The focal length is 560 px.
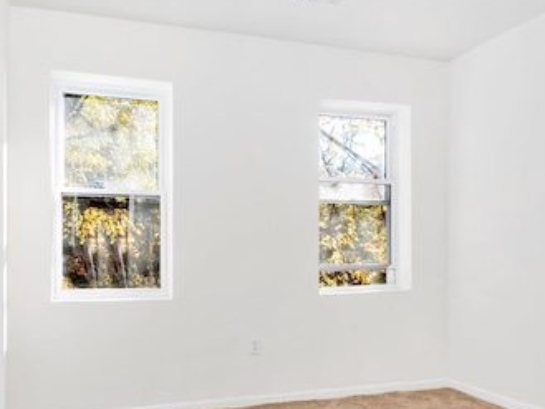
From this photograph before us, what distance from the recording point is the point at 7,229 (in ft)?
10.8

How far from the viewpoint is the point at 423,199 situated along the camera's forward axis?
14.7 ft

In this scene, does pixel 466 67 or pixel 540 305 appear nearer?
pixel 540 305

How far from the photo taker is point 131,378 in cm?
350

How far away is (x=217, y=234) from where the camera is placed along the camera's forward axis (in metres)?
3.81

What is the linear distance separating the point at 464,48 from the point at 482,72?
24 cm

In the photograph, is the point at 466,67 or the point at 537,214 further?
the point at 466,67

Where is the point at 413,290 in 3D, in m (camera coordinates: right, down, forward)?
(1.09, 0.69, 4.38)

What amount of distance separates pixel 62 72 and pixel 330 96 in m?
1.91

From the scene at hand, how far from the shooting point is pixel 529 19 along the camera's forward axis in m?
3.90

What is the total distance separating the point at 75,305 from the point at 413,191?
268 cm

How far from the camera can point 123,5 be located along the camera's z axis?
3512mm

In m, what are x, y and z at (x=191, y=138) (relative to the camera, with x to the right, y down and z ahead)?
(-0.56, -0.44, 3.80)

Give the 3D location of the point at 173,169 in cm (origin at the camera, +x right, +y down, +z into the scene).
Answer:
(-67, -23, 374)

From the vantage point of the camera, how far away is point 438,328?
4.43m

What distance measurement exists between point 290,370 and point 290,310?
0.43m

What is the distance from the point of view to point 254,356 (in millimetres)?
3835

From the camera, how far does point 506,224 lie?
4.02 metres

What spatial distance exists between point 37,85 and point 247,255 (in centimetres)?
175

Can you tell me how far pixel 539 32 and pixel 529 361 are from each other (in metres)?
2.16

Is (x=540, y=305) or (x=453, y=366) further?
(x=453, y=366)
